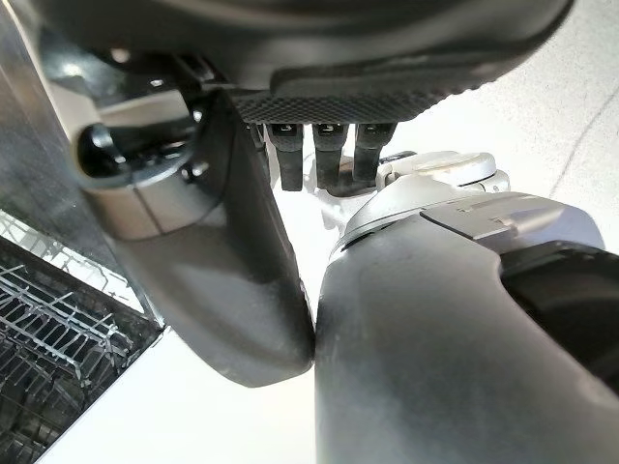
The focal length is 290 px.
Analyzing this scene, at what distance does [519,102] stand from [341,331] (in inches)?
28.24

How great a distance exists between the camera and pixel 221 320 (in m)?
0.069

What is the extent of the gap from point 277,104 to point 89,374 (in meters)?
0.559

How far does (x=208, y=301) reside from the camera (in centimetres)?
6.5

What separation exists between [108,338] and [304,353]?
0.552 m

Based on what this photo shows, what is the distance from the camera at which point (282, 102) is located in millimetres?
70

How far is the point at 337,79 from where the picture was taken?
0.060 metres

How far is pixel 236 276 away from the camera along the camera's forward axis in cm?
6.4

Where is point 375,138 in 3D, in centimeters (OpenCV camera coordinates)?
(3.1, -4.7, 13.4)

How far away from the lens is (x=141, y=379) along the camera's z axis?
0.464 m

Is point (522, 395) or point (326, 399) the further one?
point (326, 399)

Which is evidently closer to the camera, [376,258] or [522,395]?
[522,395]

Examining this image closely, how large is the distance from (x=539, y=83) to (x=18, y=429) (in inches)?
38.79

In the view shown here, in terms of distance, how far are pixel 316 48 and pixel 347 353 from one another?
0.202ft

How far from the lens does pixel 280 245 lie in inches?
2.75

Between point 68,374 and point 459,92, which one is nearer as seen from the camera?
point 459,92

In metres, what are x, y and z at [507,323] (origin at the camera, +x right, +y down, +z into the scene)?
(0.034, 0.014, 0.051)

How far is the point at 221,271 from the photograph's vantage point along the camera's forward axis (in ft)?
0.202

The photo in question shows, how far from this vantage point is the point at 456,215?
92 mm

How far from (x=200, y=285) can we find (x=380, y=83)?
5.8 cm

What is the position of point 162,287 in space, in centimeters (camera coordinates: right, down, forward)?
(-3.1, 1.0, 6.1)

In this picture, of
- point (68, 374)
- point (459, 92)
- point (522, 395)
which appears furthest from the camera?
point (68, 374)

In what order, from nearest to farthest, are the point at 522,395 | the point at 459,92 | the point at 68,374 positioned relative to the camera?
the point at 522,395, the point at 459,92, the point at 68,374
